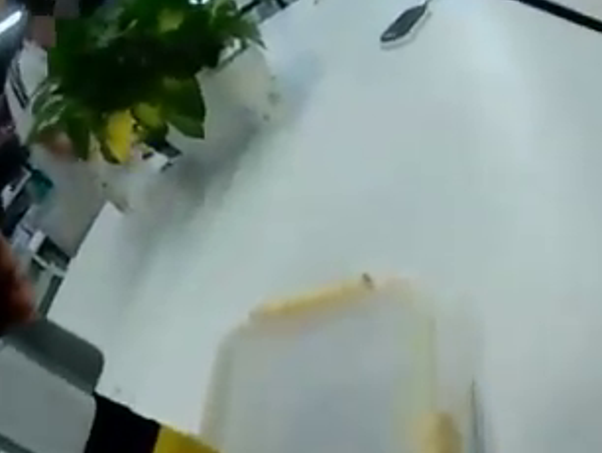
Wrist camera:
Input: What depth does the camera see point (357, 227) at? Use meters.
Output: Approximately 0.312 meters
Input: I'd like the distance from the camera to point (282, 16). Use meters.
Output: Approximately 1.471 meters
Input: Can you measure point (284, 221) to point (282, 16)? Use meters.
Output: Approximately 1.359 meters
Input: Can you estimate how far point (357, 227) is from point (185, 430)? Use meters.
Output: Approximately 0.205 meters
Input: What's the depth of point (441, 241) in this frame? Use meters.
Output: Approximately 0.250 meters
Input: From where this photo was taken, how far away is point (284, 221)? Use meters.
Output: Approximately 0.382 meters
